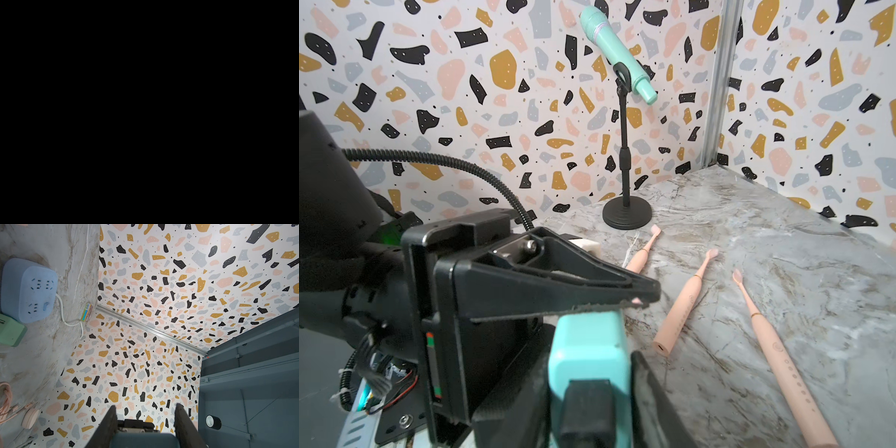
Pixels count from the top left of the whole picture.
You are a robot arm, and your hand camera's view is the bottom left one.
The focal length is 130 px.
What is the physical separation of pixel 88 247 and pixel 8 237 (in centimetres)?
29.3

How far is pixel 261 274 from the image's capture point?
562 millimetres

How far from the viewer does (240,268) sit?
553mm

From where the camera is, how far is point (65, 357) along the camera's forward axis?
0.56 meters

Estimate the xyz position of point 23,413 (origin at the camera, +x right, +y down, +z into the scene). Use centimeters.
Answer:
(-38.9, 22.4, 35.7)

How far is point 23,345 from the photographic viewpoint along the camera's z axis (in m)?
0.27

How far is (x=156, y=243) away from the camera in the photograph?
52.0 centimetres

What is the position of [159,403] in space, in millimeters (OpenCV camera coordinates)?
(61, 417, 823)

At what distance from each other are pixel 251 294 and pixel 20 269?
82.5cm

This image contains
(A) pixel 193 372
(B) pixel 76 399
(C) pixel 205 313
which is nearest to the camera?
(B) pixel 76 399

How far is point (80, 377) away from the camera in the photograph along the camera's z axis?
2.204 feet

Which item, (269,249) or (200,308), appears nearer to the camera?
(269,249)

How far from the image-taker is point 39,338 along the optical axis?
0.32 meters

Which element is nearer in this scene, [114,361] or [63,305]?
[63,305]

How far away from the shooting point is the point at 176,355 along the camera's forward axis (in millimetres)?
1030

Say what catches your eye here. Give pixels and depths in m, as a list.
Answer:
- blue power strip (27, 289): 0.197 m
- green USB adapter (4, 330): 0.185 m
- block (86, 312): 0.594 m

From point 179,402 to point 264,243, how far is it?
34.55 inches

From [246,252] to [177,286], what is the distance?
0.28 metres
